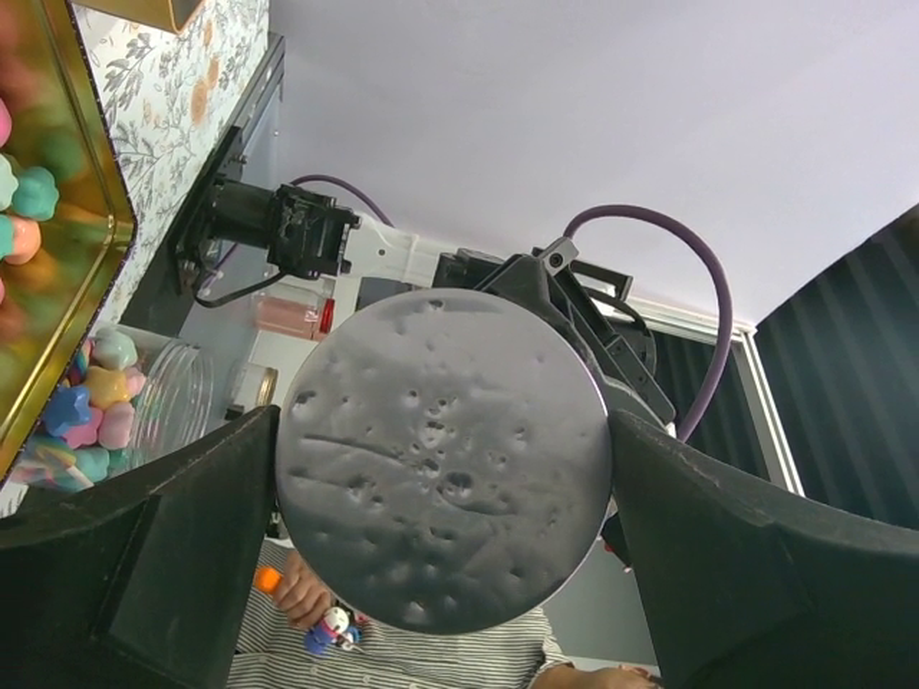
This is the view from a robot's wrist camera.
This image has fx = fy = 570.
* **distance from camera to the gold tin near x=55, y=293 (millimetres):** 259
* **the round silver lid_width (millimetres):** 79
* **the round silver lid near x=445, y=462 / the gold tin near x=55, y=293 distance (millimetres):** 228
